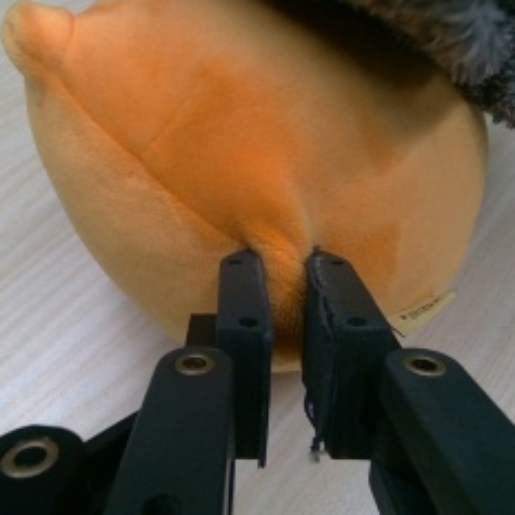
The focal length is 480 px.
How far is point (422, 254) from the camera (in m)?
0.109
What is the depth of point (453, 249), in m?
0.123
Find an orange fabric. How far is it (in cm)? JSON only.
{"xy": [245, 127], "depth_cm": 10.8}
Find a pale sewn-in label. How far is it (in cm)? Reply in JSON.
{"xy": [411, 318], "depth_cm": 12.8}
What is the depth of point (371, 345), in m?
0.074
